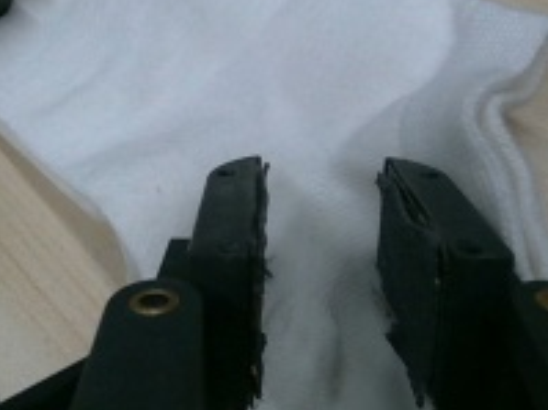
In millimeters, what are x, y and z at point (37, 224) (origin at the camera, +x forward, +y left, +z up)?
(131, 52, -4)

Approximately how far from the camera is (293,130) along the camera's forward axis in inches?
4.23

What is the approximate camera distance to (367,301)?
93 mm

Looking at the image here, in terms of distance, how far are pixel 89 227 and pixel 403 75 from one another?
0.225 feet

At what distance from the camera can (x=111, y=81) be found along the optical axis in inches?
5.03

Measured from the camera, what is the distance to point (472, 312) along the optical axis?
7.1cm

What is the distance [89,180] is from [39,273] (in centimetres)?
2.6

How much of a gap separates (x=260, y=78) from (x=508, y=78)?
4.6 cm

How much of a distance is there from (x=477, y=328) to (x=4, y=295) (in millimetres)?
97

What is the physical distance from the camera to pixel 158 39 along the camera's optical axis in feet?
0.43

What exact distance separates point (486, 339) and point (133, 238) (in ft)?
0.19

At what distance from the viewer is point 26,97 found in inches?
5.17

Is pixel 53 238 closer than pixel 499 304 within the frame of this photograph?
No

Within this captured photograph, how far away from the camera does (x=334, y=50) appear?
0.371 ft

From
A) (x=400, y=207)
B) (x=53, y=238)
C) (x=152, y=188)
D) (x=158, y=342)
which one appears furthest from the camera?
(x=53, y=238)

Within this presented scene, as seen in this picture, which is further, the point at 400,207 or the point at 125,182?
the point at 125,182

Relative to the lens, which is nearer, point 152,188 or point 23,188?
point 152,188

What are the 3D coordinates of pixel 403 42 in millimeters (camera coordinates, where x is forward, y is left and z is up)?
(109, -24, 30)

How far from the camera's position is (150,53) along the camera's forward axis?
128mm

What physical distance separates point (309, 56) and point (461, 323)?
0.06 metres

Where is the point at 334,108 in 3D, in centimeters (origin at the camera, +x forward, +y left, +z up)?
(10.7, -1.1, 1.7)

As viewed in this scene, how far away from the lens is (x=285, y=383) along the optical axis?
89 millimetres

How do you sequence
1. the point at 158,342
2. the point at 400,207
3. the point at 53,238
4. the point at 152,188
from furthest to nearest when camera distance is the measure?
the point at 53,238
the point at 152,188
the point at 400,207
the point at 158,342
